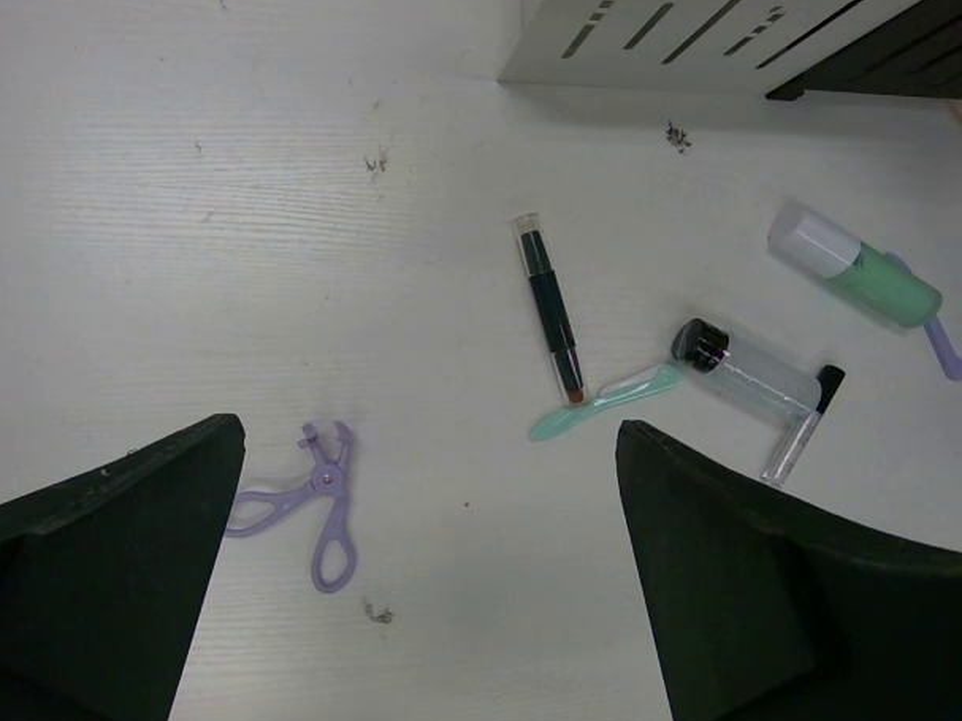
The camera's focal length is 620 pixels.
Operator: To centre the mint-green tube in the next shot, should the wrist yaw left or right?
Robot: right
Operator: To move the mint-green tube toward the middle of the image, do I slide it right or left?
Robot: left
Operator: Numbering the items starting from the image's right edge, which gets number 1, the black stick located at (550, 308) or the black cap located at (701, 344)?
Robot: the black cap
Operator: Relative to the gripper in the camera image, which side does the mint stick located at (606, 401) occupy, right or left?
Robot: right
Operator: Turning the picture a quarter turn clockwise, is the black stick located at (550, 308) then below or above the black cap located at (701, 344)?
Robot: above
